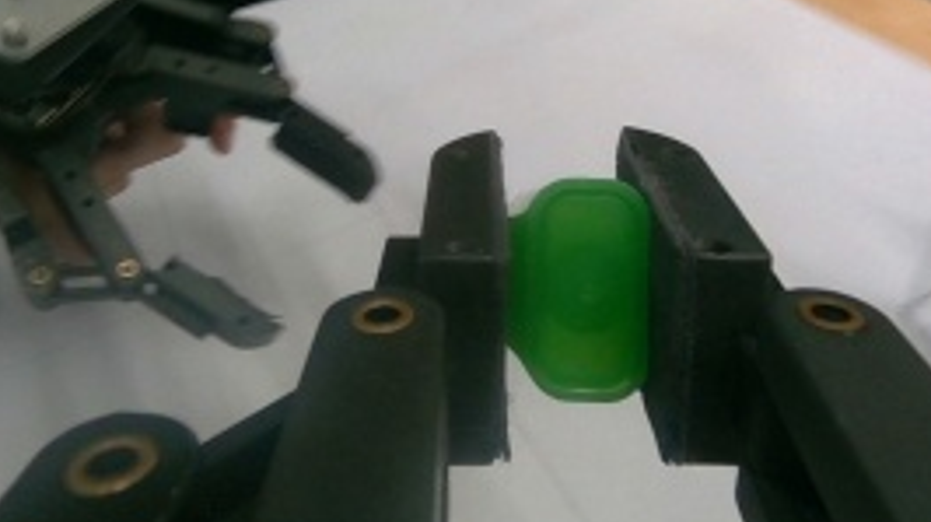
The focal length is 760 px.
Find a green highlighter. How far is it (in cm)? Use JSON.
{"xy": [579, 236], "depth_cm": 8.5}
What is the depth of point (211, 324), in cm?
22.3
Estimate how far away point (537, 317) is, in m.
0.086
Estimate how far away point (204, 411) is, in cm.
29.0
